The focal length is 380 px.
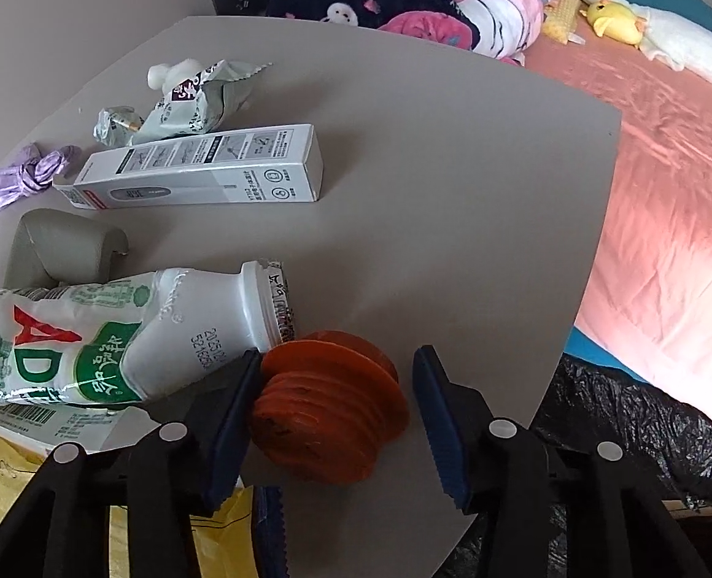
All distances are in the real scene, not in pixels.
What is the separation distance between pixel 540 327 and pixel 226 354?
11.3cm

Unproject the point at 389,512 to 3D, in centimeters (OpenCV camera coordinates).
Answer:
(1.2, 7.3, 10.7)

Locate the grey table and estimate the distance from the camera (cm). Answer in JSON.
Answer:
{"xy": [448, 195], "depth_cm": 16.5}

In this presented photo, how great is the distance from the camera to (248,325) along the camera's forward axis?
11.1 centimetres

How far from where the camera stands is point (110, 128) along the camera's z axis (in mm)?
182

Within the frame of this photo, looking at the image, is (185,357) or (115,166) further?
(115,166)

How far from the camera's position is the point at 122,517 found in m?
0.07

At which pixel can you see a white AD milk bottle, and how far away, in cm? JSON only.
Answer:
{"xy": [123, 336], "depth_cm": 10.0}

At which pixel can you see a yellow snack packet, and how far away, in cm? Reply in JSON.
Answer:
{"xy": [228, 563], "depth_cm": 7.5}

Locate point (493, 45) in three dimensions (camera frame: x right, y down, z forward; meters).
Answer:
(0.229, -0.388, 0.487)

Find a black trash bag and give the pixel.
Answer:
(666, 432)

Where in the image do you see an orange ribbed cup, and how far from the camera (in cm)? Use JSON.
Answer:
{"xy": [329, 407], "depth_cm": 8.8}

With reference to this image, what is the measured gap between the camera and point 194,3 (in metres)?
0.35

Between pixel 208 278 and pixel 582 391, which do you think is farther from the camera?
pixel 582 391

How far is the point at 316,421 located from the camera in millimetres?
86

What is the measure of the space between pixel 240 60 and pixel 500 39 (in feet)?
1.57

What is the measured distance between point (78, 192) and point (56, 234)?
5.6 cm

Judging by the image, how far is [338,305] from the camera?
0.473 ft

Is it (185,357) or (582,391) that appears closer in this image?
(185,357)

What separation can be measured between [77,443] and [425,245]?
0.460 ft

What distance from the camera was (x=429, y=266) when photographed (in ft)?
0.49

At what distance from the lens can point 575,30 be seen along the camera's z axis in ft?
2.62
